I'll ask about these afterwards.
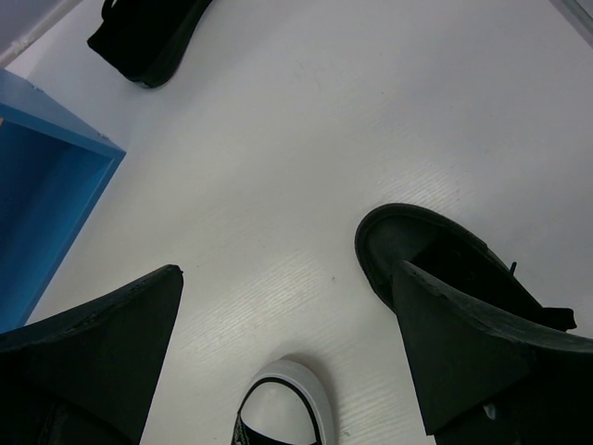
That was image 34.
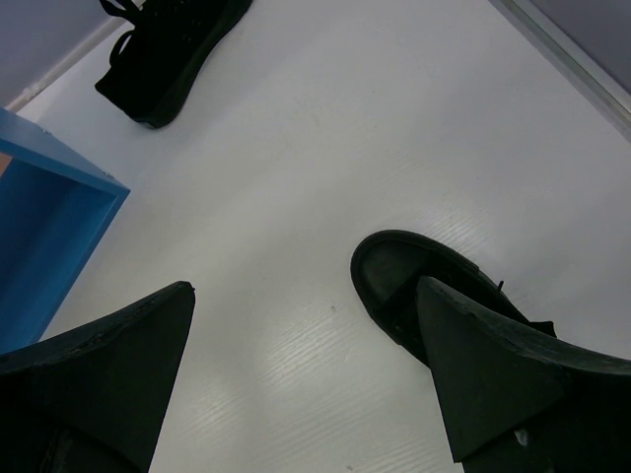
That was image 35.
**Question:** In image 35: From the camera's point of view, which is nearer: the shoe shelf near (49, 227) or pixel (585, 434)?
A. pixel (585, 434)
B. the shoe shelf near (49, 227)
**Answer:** A

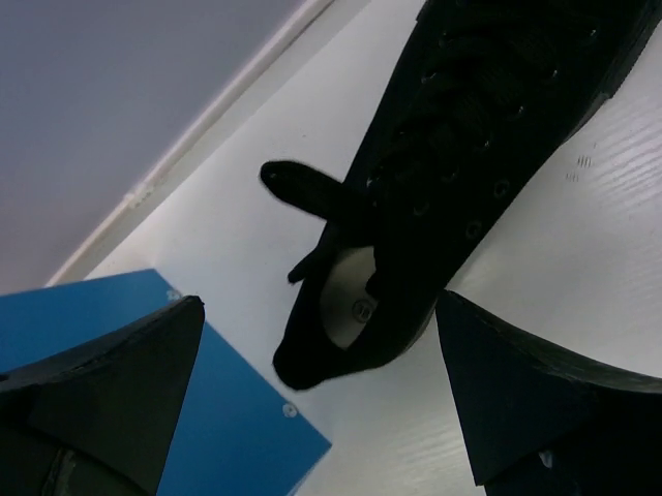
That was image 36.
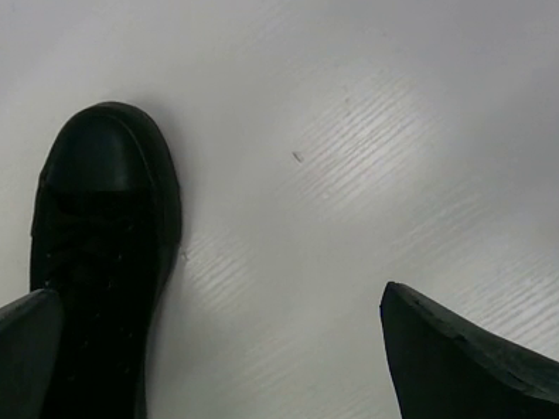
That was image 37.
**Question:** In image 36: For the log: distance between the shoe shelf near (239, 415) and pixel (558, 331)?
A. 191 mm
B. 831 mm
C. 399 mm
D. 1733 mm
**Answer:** A

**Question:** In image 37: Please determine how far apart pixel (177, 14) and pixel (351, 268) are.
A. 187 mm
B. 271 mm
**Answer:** A

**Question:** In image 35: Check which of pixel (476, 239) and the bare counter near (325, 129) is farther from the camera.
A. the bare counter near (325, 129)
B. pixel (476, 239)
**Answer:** A

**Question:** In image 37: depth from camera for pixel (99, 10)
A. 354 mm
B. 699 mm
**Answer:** A

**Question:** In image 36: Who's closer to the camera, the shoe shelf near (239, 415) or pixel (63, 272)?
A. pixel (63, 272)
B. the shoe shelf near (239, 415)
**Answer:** B

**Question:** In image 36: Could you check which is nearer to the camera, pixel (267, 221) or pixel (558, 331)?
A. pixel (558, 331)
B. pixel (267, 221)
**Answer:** A

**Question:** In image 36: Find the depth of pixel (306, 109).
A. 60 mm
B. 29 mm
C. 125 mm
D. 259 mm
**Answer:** D

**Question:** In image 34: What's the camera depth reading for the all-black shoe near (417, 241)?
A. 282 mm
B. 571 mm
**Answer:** A

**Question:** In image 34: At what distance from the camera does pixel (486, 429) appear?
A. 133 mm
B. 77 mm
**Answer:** B

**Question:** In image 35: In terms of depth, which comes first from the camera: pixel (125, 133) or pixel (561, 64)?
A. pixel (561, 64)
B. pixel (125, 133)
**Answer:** A

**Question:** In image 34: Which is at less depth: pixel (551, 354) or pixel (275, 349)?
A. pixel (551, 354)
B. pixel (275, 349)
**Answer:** A

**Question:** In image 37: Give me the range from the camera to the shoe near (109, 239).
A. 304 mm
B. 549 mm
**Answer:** A

